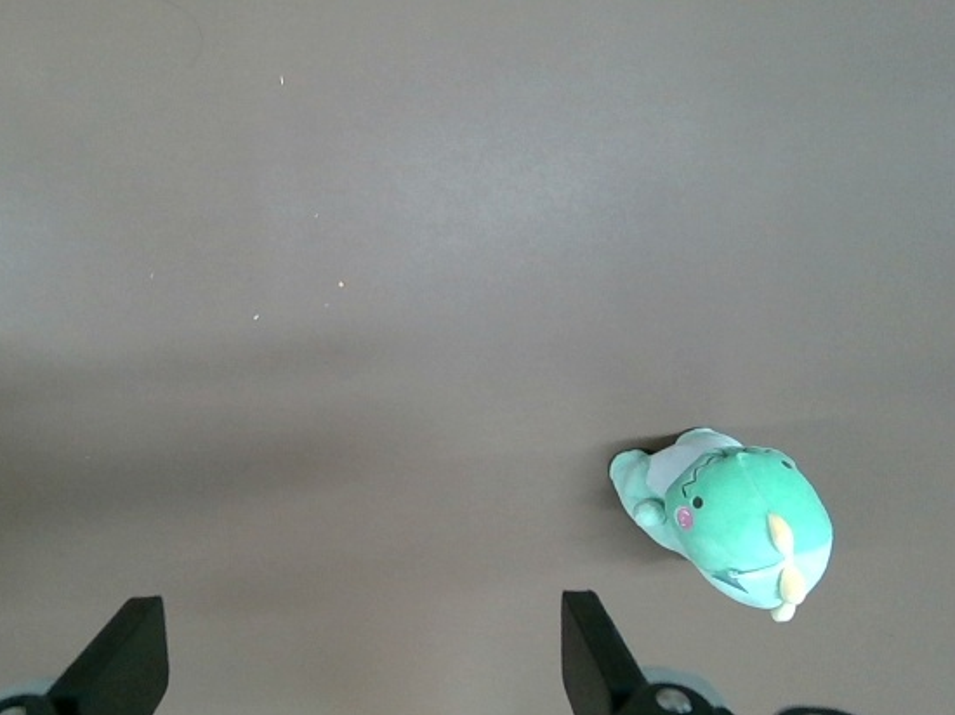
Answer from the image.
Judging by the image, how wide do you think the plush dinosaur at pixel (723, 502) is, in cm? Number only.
9.5
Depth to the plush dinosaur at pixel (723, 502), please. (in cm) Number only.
44.8
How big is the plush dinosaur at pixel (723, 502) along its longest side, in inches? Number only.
5.8
